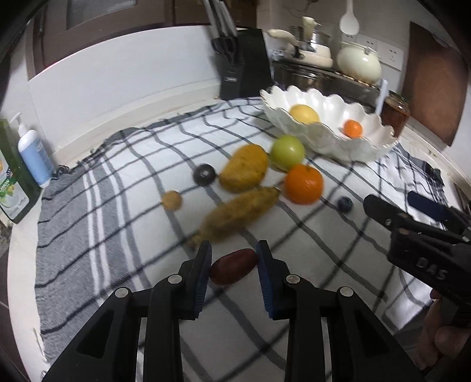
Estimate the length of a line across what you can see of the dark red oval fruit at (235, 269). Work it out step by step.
Real span ≈ 1.8 cm
Edge pixels: (226, 254), (241, 279)
Span in the image = √((241 - 226)² + (279 - 254)²) = 29 px
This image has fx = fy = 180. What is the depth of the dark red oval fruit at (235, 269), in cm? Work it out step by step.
Depth = focal length × real span / span in the image = 180 × 1.8 / 29 = 11.2 cm
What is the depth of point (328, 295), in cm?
6.4
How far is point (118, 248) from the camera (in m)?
0.160
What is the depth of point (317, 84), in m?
0.456
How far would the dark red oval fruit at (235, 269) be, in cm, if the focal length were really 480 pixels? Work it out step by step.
Depth = focal length × real span / span in the image = 480 × 1.8 / 29 = 29.8 cm
